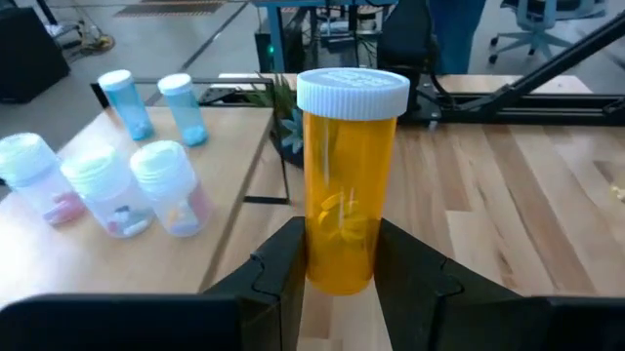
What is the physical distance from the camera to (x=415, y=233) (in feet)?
1.279

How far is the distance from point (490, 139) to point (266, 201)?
377 millimetres

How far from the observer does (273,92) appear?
1.447ft

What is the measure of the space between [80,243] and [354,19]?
2814mm

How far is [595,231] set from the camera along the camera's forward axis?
14.74 inches

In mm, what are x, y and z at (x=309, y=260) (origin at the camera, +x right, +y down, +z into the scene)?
(-2, 25, 97)

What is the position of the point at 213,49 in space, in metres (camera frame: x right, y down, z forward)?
(-0.997, -1.272, 3.097)

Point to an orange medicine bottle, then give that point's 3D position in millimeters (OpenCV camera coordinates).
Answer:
(349, 185), at (9, 2, 83)

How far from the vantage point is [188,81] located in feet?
0.872

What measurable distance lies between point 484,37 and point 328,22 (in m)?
1.452

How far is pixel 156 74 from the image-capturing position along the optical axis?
277.8 centimetres

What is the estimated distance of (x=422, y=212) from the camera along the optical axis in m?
0.414

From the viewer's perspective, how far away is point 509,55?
258.9cm

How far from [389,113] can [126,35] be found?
448.5 centimetres

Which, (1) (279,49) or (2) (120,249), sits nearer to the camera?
(2) (120,249)

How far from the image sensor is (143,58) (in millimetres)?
3064

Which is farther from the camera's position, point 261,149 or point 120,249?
point 261,149

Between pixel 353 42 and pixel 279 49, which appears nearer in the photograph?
pixel 279 49
